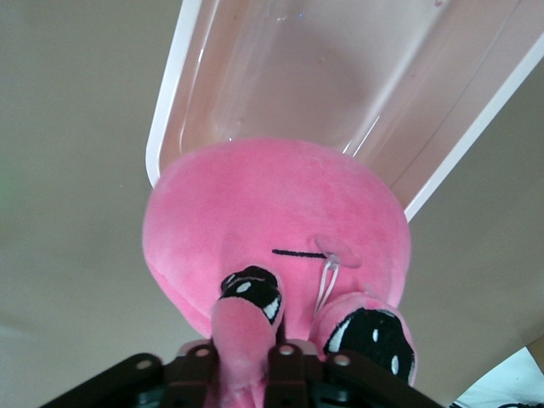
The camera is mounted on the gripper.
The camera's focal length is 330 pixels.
Comparing how far point (432, 290) and the toy at pixel (281, 221) are from the camera, the nearer is the toy at pixel (281, 221).
The distance from the camera to point (478, 15) is thirty-three centimetres.
A straight line from point (348, 201) to point (1, 280) would be sixty-six centimetres long.
